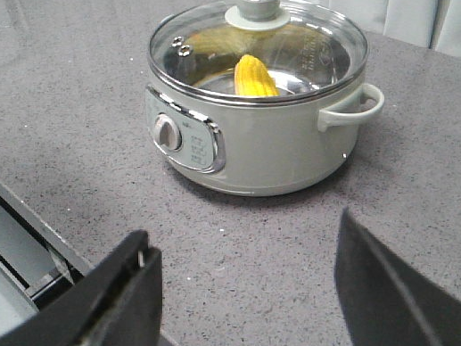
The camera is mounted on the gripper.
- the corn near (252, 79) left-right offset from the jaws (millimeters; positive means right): 12
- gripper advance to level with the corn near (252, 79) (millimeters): 401
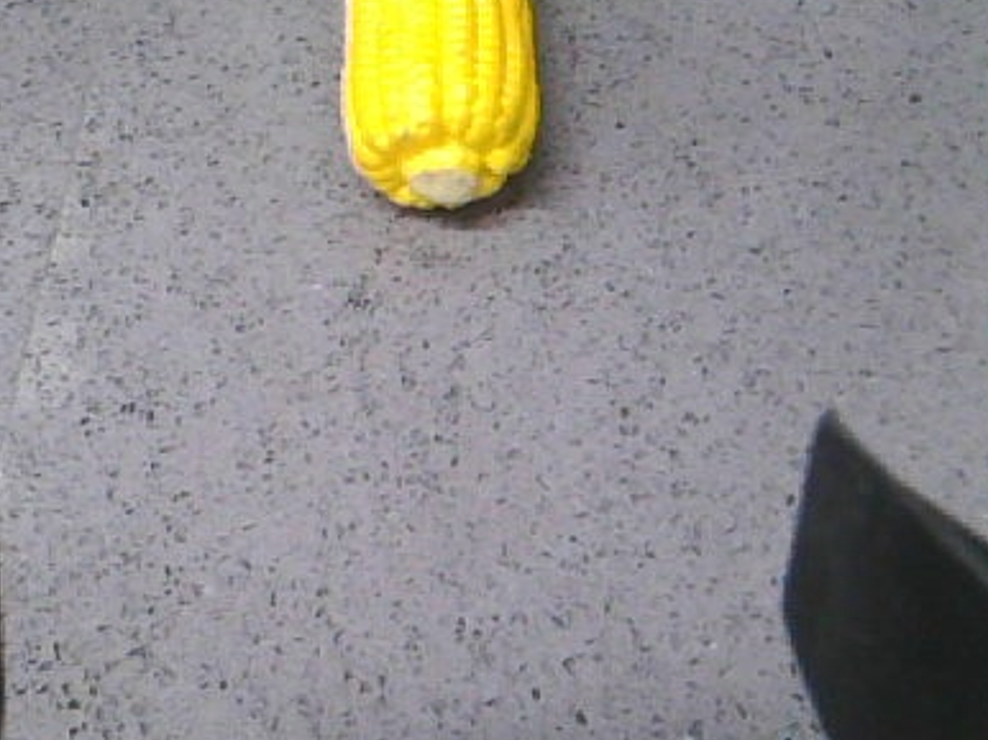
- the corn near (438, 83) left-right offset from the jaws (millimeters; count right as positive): 15
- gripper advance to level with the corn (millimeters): 206
